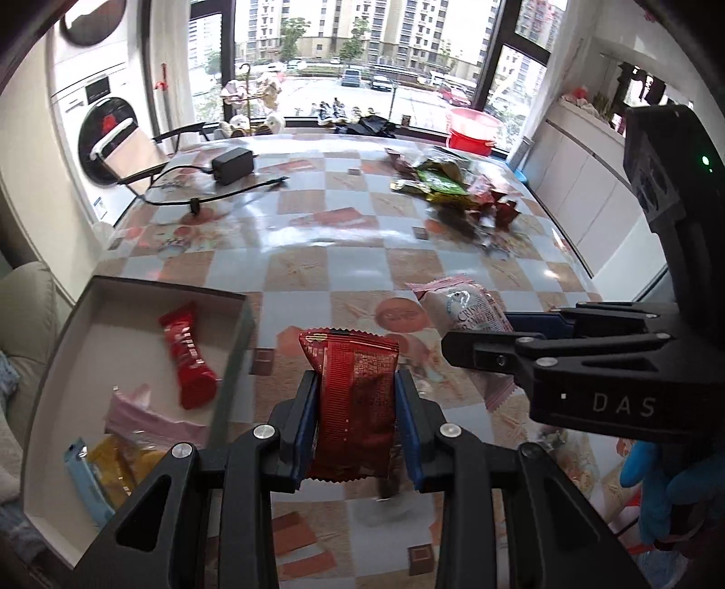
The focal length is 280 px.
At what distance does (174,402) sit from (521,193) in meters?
0.678

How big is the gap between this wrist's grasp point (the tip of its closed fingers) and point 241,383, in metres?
0.124

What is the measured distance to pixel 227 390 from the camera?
0.594ft

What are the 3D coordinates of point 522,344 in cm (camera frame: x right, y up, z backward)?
(6.7, -1.4, -9.8)

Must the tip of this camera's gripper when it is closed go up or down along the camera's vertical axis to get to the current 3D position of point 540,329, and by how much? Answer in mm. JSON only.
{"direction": "up", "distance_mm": 23}

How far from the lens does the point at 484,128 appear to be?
1.321 m

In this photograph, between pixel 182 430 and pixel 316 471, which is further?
pixel 182 430

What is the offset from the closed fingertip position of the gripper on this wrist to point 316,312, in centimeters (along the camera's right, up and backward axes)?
(-3.6, 3.2, -12.7)

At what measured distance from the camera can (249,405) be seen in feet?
0.654

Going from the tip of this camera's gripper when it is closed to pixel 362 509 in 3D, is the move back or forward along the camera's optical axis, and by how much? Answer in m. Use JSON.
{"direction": "forward", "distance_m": 0.033}

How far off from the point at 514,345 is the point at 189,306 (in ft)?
0.818

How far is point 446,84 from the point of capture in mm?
1562

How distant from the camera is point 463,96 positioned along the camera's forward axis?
158.3 centimetres

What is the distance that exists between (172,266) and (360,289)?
219mm

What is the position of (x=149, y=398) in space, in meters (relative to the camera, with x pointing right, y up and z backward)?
(-0.177, -0.076, -0.181)

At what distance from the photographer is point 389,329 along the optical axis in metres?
0.256

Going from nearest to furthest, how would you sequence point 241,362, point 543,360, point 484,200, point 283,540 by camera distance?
point 543,360
point 283,540
point 241,362
point 484,200

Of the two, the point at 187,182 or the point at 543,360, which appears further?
the point at 187,182

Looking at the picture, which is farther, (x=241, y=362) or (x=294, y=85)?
(x=294, y=85)

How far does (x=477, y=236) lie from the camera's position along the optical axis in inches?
13.54

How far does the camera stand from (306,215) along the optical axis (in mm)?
340

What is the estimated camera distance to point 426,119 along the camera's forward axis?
1.832m

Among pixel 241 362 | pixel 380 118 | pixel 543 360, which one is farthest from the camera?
pixel 380 118

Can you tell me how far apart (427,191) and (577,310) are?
1.069ft

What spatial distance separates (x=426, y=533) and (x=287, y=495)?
10.8 centimetres

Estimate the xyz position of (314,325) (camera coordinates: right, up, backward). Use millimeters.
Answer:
(-38, -15, -248)
